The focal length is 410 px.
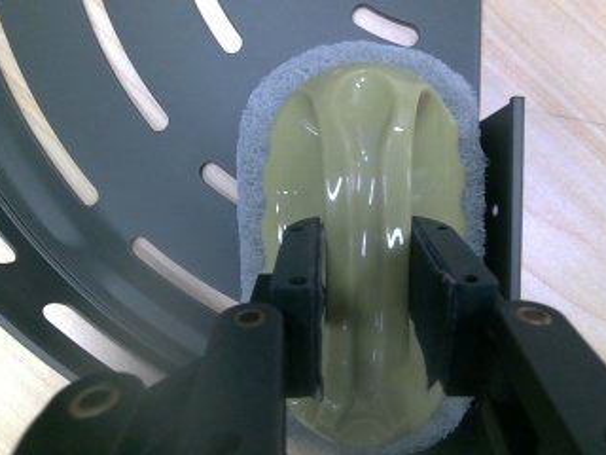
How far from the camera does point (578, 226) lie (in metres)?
0.148

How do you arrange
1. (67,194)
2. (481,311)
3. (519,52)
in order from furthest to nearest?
1. (67,194)
2. (519,52)
3. (481,311)

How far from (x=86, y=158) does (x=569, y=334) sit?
16.8 cm

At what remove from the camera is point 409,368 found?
96mm

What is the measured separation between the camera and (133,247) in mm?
165

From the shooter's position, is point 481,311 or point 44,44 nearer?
point 481,311

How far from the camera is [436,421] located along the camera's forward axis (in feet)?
0.383

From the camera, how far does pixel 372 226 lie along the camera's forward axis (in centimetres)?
9.2

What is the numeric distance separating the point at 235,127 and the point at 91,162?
58 millimetres

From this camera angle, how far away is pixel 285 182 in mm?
119

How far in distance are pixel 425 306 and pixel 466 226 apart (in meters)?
0.048

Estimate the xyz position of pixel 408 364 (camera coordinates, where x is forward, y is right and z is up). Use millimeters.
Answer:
(95, 25, -32)

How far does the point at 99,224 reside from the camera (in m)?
0.165

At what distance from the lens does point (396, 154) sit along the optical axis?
0.093 m

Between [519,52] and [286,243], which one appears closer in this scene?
[286,243]

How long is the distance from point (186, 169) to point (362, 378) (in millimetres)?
105

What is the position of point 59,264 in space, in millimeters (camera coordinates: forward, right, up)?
(166, -94, -14)

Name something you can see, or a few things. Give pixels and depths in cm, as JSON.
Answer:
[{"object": "slotted corner rack", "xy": [71, 122], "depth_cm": 16.4}]
